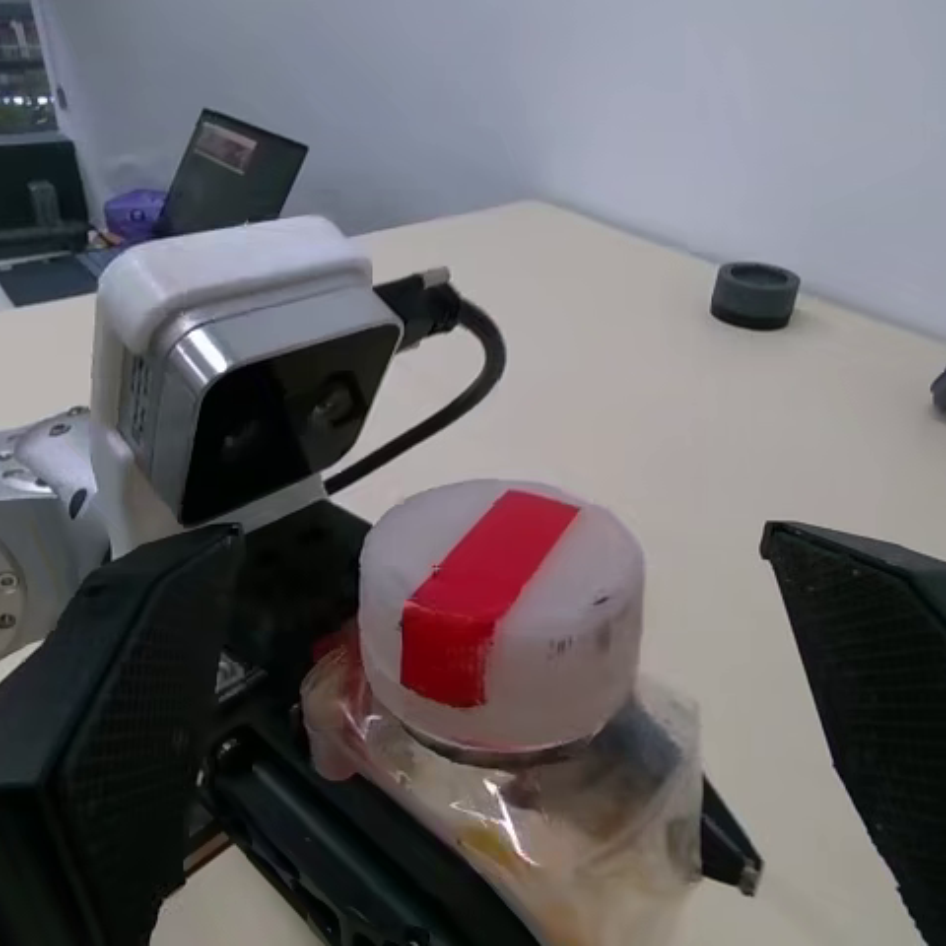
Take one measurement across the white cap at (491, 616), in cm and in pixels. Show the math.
True size ≈ 3.6 cm
Endpoints: (361, 612), (639, 621)
Apparent size = √((639 - 361)² + (621 - 612)²) = 278 px
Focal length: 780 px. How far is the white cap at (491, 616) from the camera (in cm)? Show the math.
Depth = focal length × true size / apparent size = 780 × 3.6 / 278 = 10.1 cm
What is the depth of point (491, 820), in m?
0.105
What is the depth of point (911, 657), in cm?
7.4
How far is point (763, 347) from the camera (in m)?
0.587
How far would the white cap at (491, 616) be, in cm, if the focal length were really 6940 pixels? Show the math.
Depth = focal length × true size / apparent size = 6940 × 3.6 / 278 = 89.9 cm
